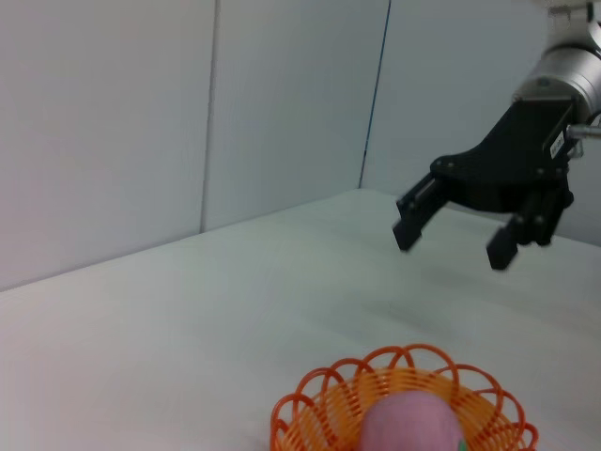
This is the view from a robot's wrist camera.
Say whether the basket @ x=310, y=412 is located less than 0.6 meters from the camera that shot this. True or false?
True.
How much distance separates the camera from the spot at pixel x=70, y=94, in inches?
19
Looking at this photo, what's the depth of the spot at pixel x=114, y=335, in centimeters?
43
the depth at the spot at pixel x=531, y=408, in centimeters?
40
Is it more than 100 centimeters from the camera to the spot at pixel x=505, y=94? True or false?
False.
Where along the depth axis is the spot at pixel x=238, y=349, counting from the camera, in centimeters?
43
